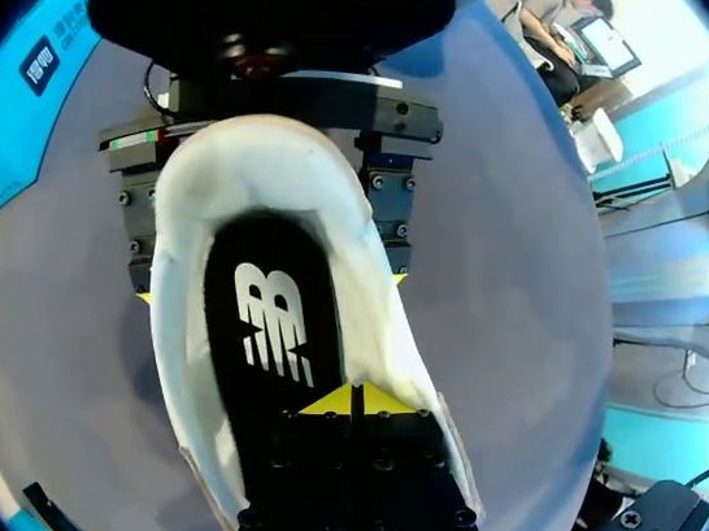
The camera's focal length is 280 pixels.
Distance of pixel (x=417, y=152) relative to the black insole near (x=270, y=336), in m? 0.096
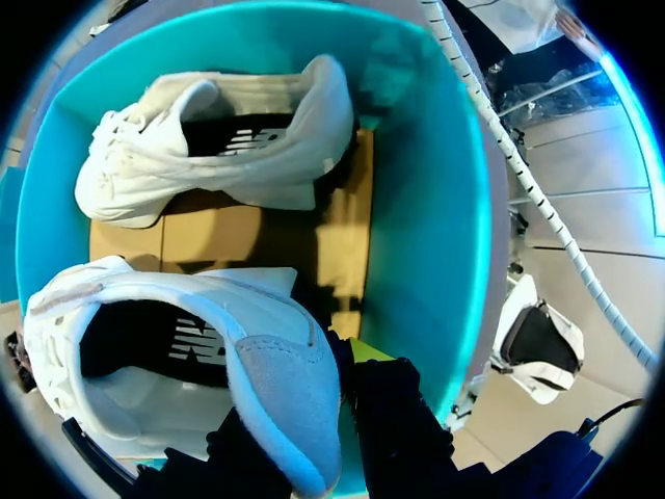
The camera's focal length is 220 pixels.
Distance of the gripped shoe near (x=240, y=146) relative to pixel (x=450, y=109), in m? 0.145
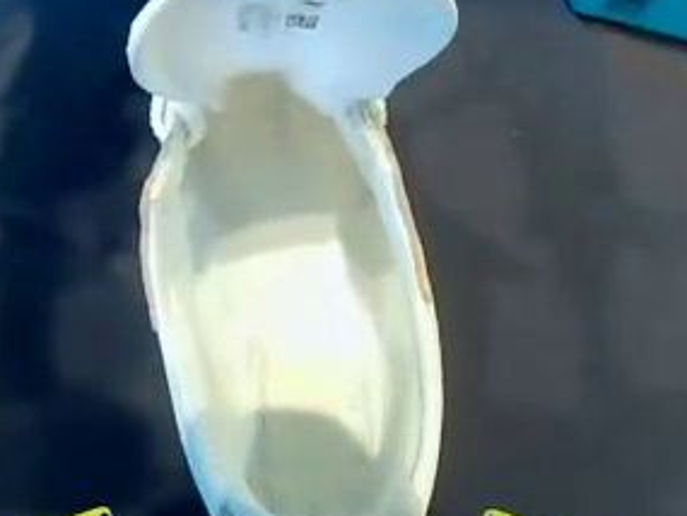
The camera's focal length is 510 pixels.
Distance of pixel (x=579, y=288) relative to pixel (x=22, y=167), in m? 0.324
